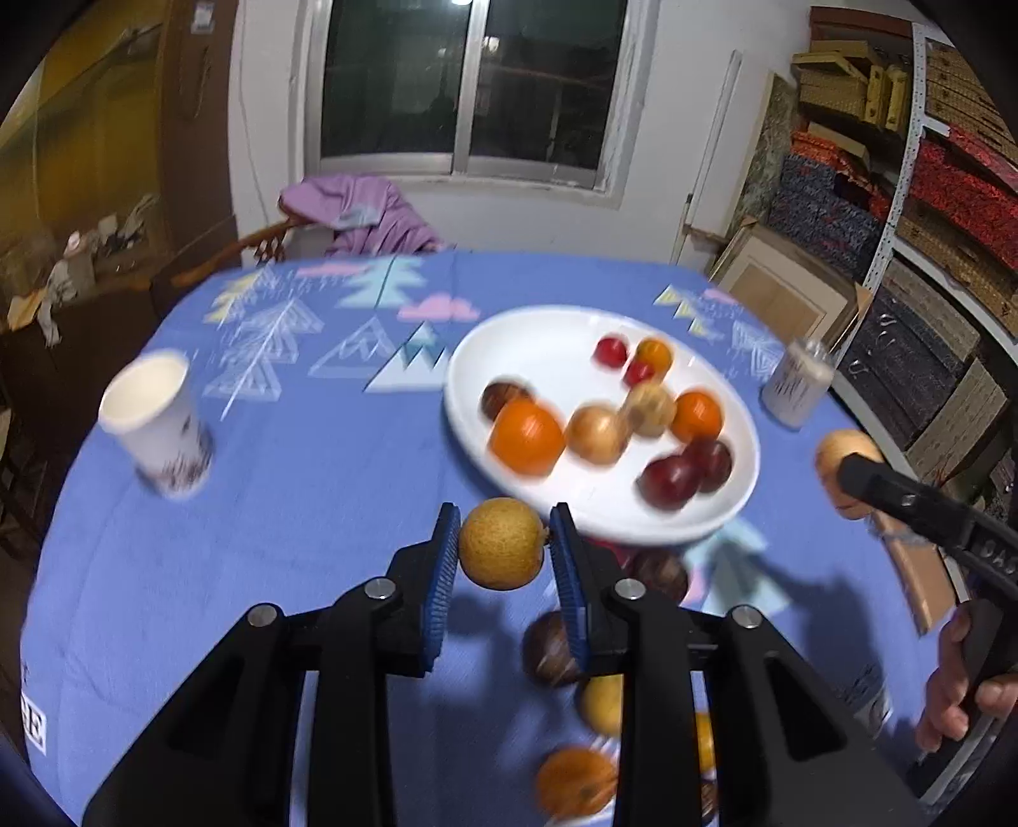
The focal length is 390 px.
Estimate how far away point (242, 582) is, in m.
0.180
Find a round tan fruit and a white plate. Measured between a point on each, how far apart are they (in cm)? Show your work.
Round tan fruit: at (503, 535), depth: about 11.0 cm
White plate: at (539, 345), depth: about 36.3 cm
Gap across the image: about 10.8 cm
Depth gap = 36.3 - 11.0 = 25.3 cm
Total distance = sqrt(gap across the image^2 + depth gap^2) = sqrt(10.8^2 + 25.3^2) = 27.5 cm
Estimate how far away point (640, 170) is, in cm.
115.7
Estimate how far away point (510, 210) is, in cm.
123.1
